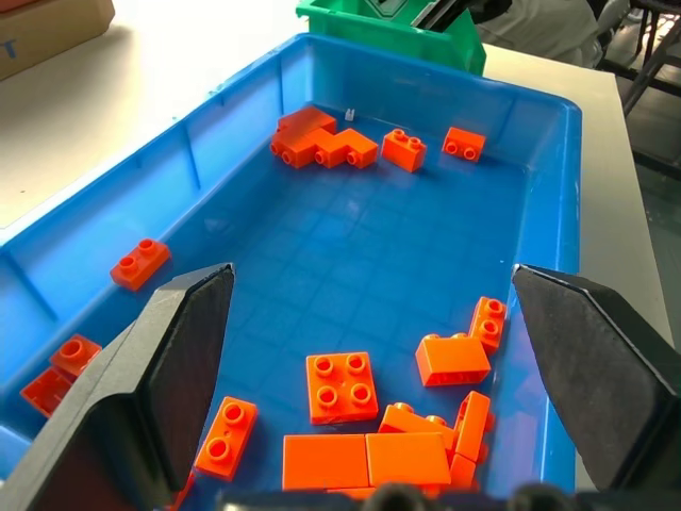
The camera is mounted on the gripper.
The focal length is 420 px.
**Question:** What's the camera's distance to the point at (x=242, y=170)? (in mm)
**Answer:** 296 mm

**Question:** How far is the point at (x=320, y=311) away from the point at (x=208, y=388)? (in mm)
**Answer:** 143 mm

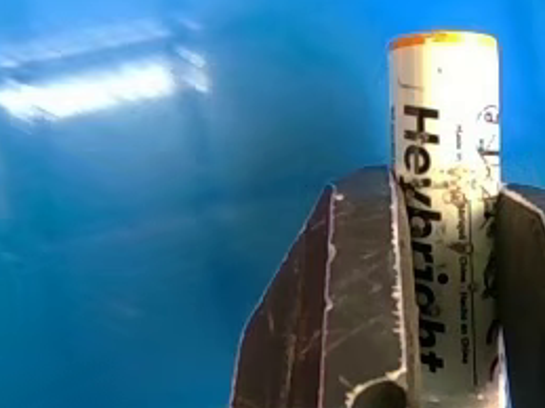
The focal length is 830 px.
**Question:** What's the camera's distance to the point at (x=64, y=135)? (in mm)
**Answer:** 135 mm

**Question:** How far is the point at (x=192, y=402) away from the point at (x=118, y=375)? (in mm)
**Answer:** 12 mm

